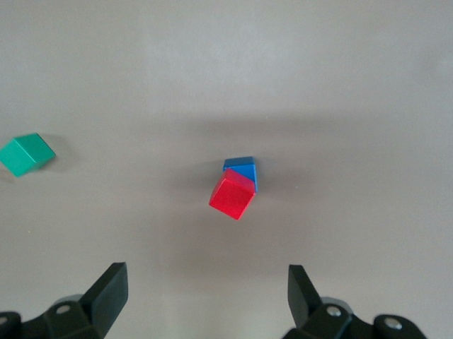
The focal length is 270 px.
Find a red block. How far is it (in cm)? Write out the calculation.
Pixel: (233, 193)
Endpoints: (223, 212), (243, 176)
Apparent span = sqrt((243 - 223)^2 + (212 - 176)^2) = 41 px
Real span: about 6.2 cm
Depth = focal length * real span / apparent span = 270 * 6.2 / 41 = 40.8 cm
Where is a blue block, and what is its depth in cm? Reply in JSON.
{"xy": [244, 165], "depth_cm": 42.3}
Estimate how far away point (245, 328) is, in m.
0.576
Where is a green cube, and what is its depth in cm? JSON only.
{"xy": [27, 153], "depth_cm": 43.0}
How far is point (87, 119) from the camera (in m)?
0.461
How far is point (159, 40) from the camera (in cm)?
41.9
